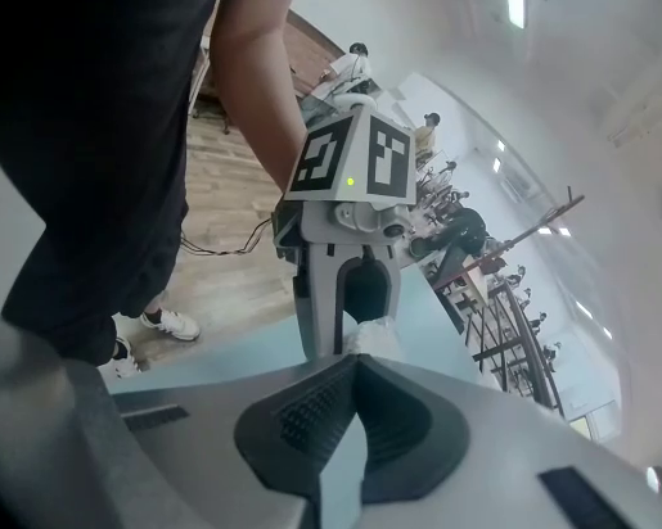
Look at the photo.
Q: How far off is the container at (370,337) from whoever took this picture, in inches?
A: 5.5
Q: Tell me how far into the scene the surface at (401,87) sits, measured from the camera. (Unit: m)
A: 2.650
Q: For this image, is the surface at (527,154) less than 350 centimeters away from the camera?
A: Yep
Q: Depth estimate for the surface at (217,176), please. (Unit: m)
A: 1.606
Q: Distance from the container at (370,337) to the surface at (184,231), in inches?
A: 59.8
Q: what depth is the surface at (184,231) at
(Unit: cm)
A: 120.5
